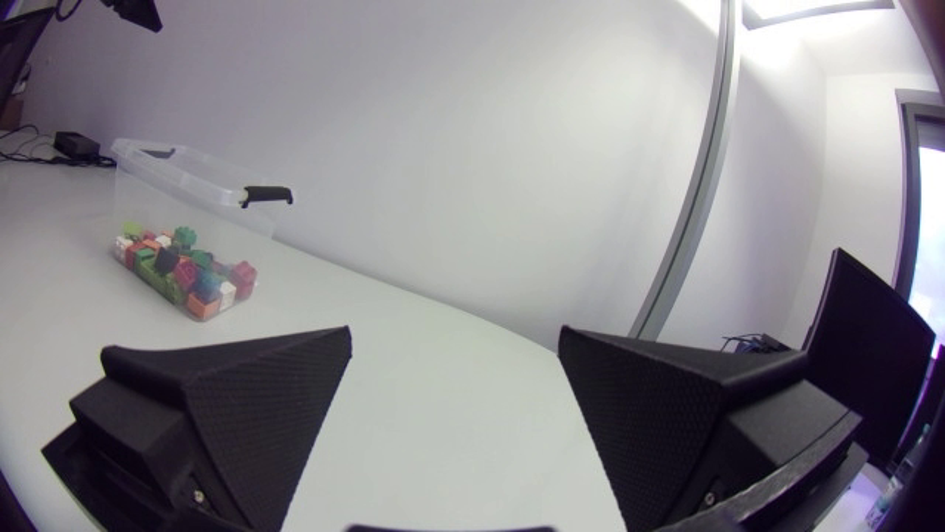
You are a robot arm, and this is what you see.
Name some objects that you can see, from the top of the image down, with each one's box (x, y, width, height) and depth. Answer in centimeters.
colorful toy block: [173, 226, 23, 22]; 29.5 cm
colorful toy block: [189, 250, 24, 19]; 30.4 cm
colorful toy block: [173, 259, 25, 32]; 30.7 cm
colorful toy block: [229, 260, 28, 40]; 39.1 cm
colorful toy block: [192, 269, 31, 34]; 32.2 cm
colorful toy block: [219, 281, 17, 31]; 37.1 cm
colorful toy block: [186, 293, 34, 28]; 32.4 cm

